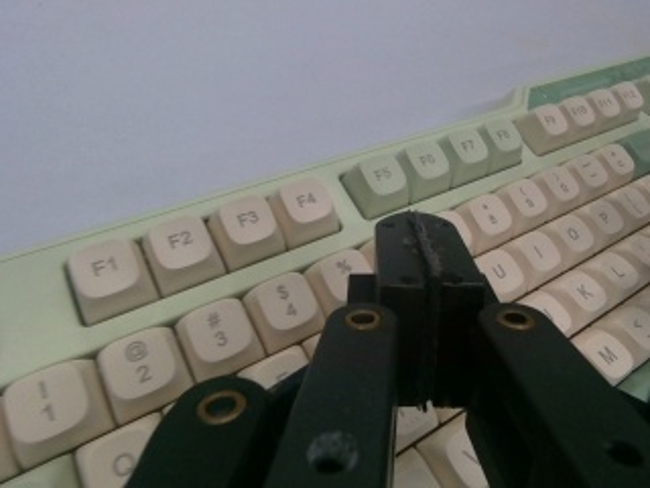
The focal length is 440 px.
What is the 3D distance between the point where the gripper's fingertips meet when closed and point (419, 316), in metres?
0.035

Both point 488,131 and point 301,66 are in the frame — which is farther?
point 301,66

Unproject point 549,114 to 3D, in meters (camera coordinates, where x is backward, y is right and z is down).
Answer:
(-0.175, 0.094, -0.054)

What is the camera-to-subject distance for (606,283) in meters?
0.141

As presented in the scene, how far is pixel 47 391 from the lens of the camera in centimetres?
10.1

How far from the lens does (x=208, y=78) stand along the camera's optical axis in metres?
0.221

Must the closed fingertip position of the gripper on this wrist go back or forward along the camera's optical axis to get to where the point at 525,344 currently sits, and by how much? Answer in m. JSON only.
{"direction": "back", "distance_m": 0.045}

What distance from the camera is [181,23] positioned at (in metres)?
0.242

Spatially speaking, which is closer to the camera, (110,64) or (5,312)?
(5,312)

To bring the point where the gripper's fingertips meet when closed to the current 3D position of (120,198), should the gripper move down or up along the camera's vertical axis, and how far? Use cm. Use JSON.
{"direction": "up", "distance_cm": 1.9}

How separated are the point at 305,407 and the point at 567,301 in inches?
4.45

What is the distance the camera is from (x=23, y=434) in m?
0.096

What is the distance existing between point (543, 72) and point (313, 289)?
0.238 metres

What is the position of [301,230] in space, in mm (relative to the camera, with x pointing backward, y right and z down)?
(-134, -7, -4)

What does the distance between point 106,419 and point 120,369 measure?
11 millimetres

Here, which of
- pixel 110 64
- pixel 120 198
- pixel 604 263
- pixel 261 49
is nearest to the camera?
pixel 604 263

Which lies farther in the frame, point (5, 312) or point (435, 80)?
point (435, 80)

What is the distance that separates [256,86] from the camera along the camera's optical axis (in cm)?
22.3

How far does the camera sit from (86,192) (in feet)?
0.575

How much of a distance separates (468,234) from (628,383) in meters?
0.067

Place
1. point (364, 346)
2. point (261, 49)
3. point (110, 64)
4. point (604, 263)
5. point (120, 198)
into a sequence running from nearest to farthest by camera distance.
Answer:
point (364, 346), point (604, 263), point (120, 198), point (110, 64), point (261, 49)

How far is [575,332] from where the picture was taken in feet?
0.445

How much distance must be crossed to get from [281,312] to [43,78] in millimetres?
169

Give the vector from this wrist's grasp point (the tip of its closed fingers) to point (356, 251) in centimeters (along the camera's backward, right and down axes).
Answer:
(-1.9, -1.1, 0.0)

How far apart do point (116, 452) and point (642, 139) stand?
222 millimetres

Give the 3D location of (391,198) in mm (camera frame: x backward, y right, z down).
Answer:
(-145, 22, -15)

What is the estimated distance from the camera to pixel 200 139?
0.198 metres
